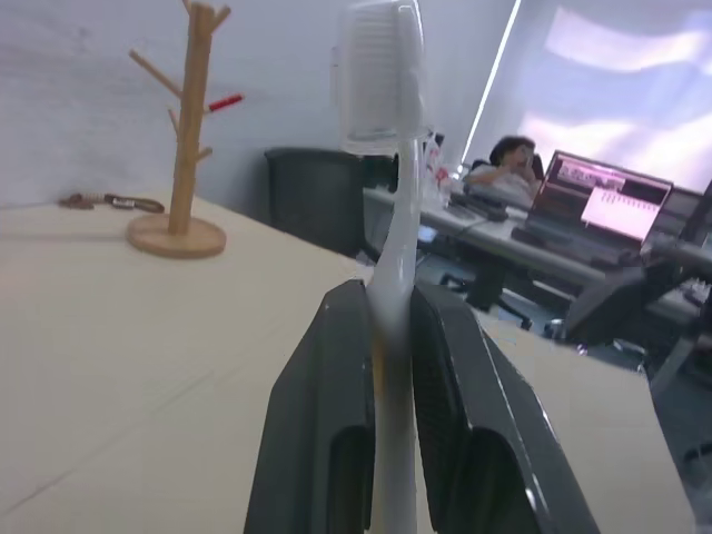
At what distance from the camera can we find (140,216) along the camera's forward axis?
618 millimetres

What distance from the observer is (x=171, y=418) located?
0.31 metres

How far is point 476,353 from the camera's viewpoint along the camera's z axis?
6.9 cm

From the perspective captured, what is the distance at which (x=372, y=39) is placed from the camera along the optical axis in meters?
0.12

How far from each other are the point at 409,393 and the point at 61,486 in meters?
0.25

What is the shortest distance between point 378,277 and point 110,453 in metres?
0.26

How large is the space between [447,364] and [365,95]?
0.08m

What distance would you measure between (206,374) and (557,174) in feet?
4.63

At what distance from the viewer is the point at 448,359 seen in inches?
2.63

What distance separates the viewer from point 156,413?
0.31m

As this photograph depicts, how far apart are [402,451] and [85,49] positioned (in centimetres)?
68.8

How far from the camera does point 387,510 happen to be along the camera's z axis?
86 mm

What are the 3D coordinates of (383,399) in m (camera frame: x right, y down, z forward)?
(0.005, 0.026, 0.086)

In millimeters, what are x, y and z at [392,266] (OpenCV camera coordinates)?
(8, 0, 94)

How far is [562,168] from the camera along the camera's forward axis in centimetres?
144.7

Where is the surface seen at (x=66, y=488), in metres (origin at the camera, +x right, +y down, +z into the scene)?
(-0.161, 0.123, 0.242)

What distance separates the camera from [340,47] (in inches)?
4.81
